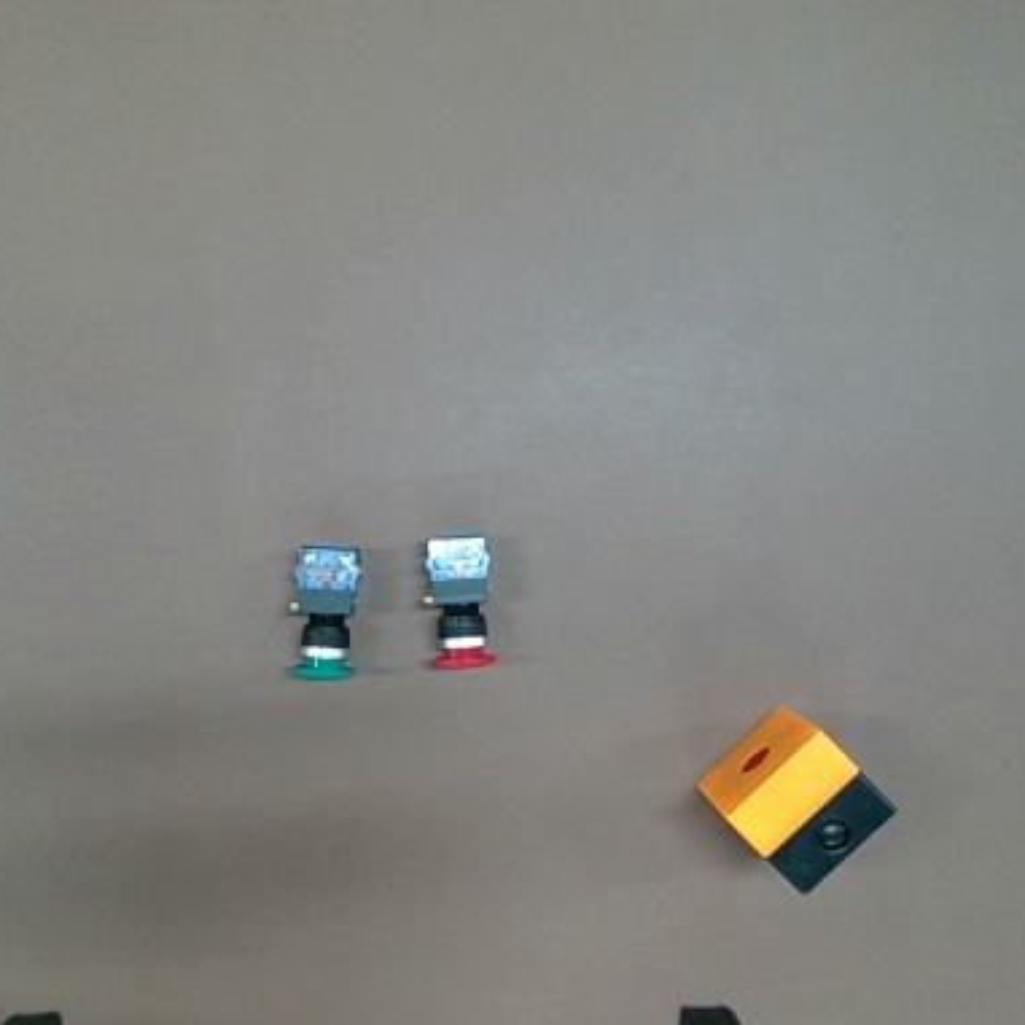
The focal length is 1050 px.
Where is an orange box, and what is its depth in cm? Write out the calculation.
Location: (778, 778)
Edges: (732, 821), (824, 735)
Span in the image = sqrt((824 - 732)^2 + (821 - 735)^2) = 126 px
Actual span ≈ 6.9 cm
Depth = focal length * actual span / span in the image = 1050 * 6.9 / 126 = 57.5 cm
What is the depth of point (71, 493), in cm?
63.4
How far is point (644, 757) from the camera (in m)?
0.651
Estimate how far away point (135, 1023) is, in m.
0.682
